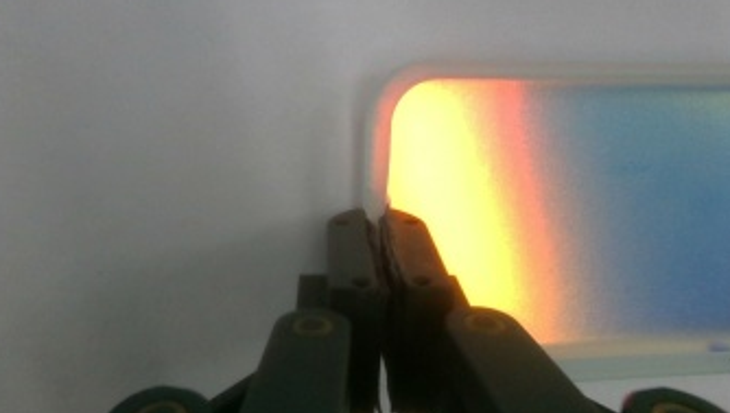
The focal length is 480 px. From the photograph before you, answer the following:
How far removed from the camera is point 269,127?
107 mm

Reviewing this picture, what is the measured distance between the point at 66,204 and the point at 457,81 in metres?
0.093

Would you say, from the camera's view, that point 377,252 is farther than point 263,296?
No

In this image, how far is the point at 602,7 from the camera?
116 mm

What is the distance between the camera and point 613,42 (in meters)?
0.119

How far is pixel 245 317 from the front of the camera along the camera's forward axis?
11.8 centimetres

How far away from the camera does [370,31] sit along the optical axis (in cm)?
10.6

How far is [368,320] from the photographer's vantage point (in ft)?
0.246

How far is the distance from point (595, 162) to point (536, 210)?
0.59 inches

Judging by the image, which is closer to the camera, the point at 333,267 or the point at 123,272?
the point at 333,267

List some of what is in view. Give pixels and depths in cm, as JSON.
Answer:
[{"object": "phone case", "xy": [632, 193], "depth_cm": 10.4}]

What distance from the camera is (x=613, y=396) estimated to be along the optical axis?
0.129 metres

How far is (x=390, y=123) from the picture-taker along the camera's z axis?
0.112 meters

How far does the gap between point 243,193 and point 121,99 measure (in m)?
0.033

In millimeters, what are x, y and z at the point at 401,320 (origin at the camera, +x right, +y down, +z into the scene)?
(6, 18, 77)

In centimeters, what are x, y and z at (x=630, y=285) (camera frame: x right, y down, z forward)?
(6.1, 1.8, 11.4)
